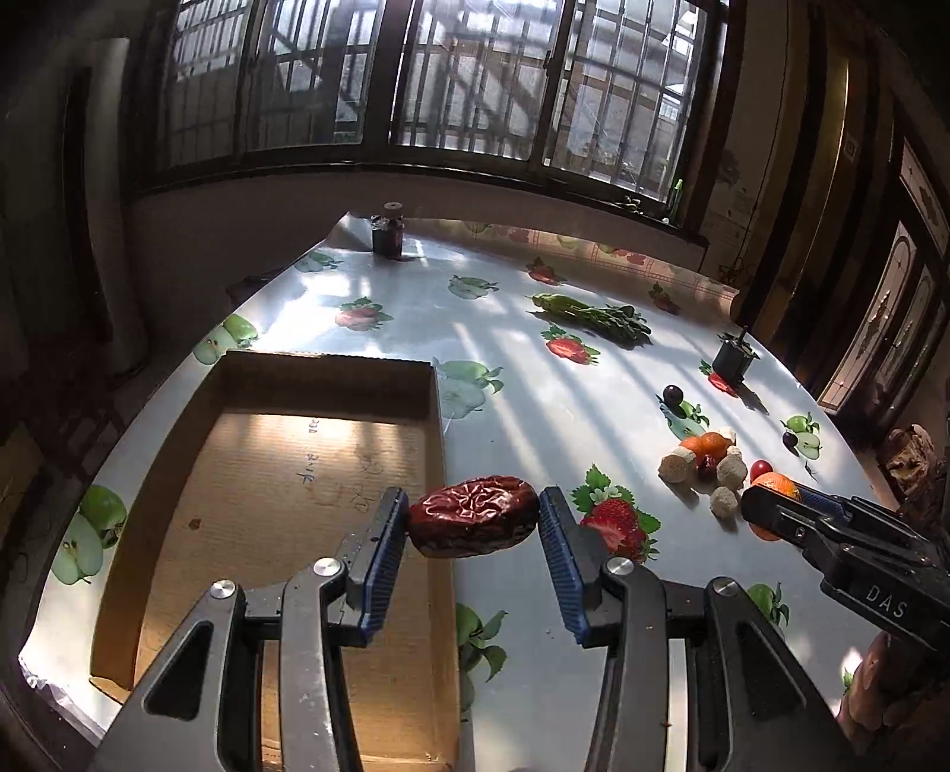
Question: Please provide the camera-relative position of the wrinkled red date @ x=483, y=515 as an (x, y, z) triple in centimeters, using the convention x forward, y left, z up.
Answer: (9.9, -0.3, -3.2)

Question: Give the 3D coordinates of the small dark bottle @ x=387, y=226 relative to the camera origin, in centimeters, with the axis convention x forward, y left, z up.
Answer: (57.6, 15.1, 30.4)

